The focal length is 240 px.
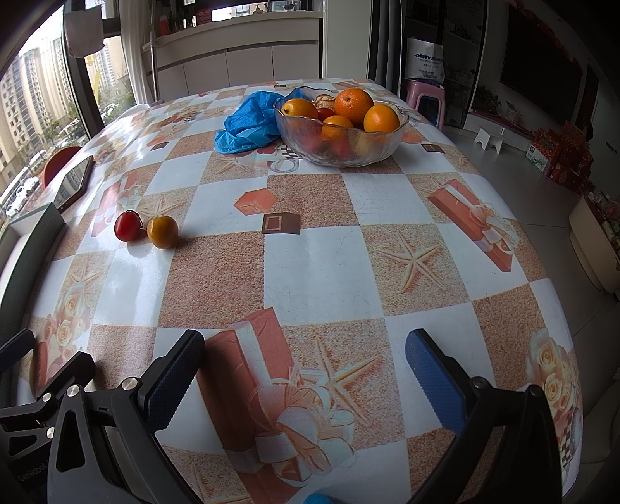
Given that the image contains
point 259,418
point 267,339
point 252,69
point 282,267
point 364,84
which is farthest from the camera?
point 252,69

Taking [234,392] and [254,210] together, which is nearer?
[234,392]

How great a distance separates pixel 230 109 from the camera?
320 mm

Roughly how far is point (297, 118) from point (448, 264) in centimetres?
14.9

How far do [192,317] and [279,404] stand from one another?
65 millimetres

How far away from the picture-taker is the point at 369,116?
0.173 metres

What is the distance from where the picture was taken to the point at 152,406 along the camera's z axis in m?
0.055

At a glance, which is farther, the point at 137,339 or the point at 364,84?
the point at 364,84

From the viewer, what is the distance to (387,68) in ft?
3.263

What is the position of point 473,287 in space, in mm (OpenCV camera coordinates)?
(110, 15, 126)

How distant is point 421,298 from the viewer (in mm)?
124

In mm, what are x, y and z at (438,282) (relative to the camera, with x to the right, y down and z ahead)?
(82, 11, 130)

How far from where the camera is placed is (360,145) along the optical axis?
16.3cm

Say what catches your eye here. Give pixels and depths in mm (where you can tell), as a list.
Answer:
- blue plastic bag [248, 124]: 210 mm
- glass bowl [341, 149]

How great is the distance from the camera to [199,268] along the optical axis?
13.8 cm

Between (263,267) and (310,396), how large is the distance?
0.250 feet

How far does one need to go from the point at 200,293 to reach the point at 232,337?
0.034 meters

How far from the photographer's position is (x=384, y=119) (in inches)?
6.55
